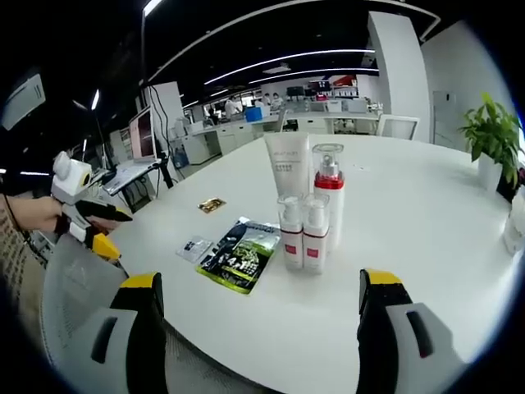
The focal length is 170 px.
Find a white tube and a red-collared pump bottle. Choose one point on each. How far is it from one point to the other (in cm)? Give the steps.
White tube: pixel (289, 151), depth ~ 21.3 cm
Red-collared pump bottle: pixel (329, 184), depth ~ 19.9 cm
Gap in the image plane ~ 6.4 cm
Depth gap = 21.3 - 19.9 = 1.4 cm
Total distance = sqrt(gap in the image plane**2 + depth gap**2) = sqrt(6.4**2 + 1.4**2) = 6.6 cm
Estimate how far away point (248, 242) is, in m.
0.32
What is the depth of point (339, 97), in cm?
398.9
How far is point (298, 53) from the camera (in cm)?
348.6
